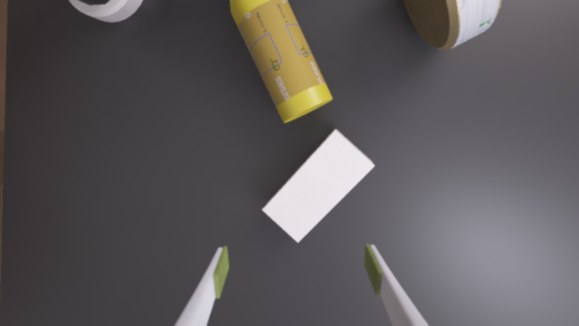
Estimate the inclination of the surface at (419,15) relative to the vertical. 0 deg
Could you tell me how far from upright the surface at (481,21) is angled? 30 deg
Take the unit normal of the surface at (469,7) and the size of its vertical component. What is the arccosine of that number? 37 deg
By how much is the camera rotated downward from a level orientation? 76 deg
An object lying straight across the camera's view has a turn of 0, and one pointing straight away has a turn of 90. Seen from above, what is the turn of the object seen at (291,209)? 49 deg
